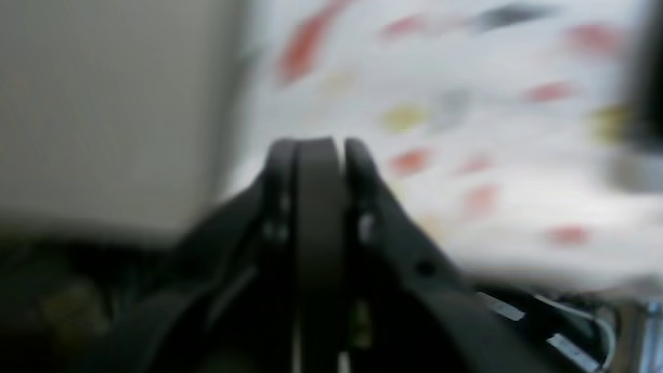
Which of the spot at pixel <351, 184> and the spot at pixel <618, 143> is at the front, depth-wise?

the spot at pixel <351, 184>

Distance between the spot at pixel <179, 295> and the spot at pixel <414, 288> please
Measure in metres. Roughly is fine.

approximately 0.03 m

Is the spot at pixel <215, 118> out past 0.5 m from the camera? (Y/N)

N

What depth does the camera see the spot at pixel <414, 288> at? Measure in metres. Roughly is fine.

approximately 0.08 m

